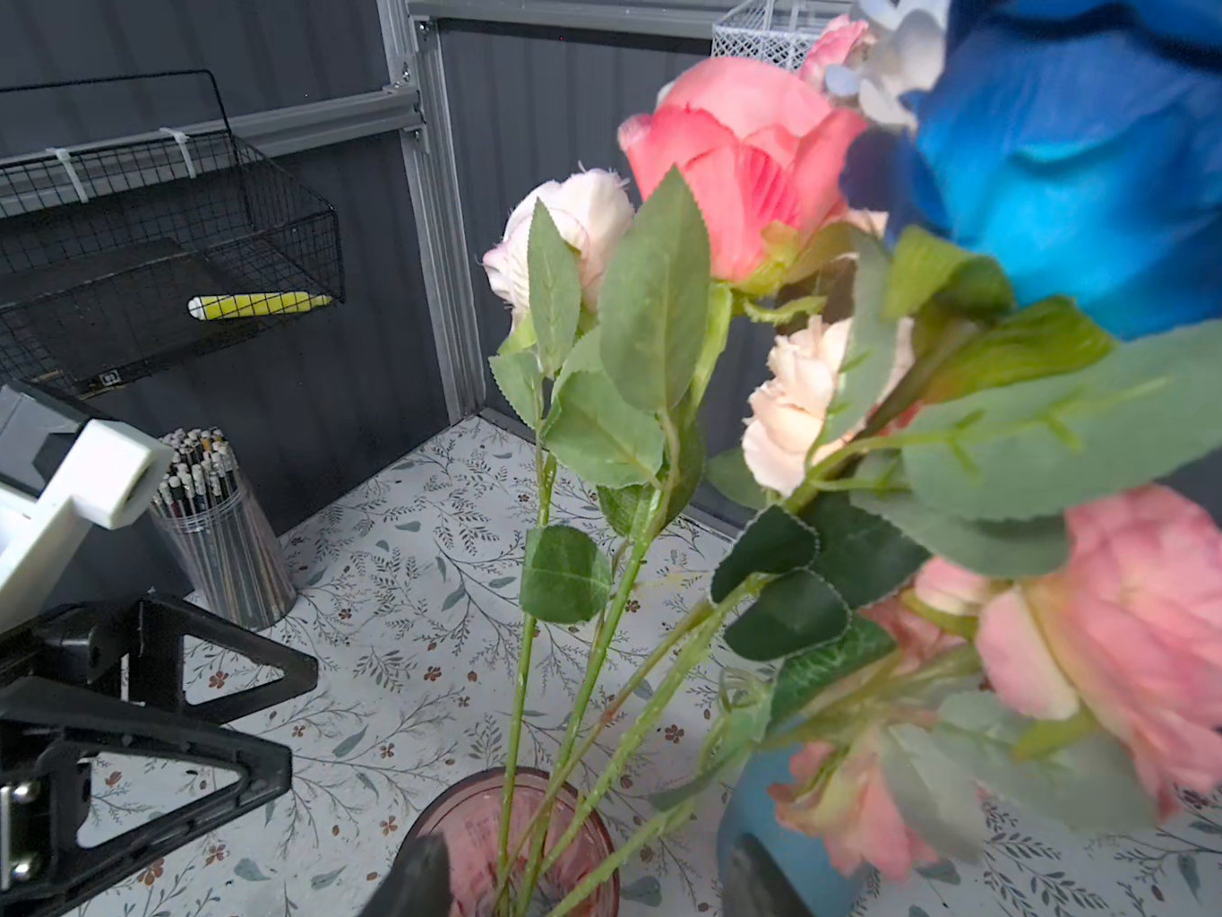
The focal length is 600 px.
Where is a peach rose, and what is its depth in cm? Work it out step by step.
Pixel: (746, 128)
Endpoints: (681, 76), (817, 228)
Size in the image = √((817 - 681)² + (228 - 76)²) = 204 px
Real size ≈ 6.0 cm
Distance from the camera = focal length × real size / size in the image = 600 × 6.0 / 204 = 17.6 cm
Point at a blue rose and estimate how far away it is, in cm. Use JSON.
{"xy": [1140, 140], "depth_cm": 8.4}
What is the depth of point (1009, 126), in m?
0.093
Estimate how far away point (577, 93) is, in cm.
59.8
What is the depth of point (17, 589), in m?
0.201
